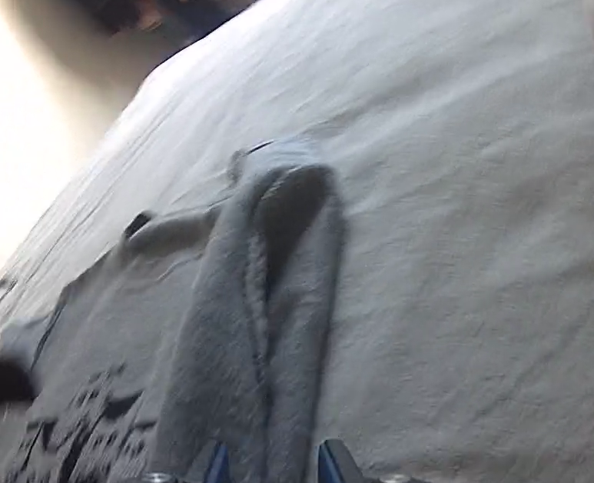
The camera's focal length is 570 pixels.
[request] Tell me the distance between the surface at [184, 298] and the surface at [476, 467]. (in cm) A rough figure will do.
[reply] 23 centimetres
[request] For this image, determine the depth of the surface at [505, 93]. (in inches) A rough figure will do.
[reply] 9 inches
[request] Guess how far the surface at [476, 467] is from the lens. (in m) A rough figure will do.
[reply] 0.12 metres
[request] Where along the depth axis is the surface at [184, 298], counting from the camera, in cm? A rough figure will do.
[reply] 32 centimetres
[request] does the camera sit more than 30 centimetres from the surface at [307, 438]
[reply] no
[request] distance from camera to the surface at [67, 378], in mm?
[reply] 363 millimetres
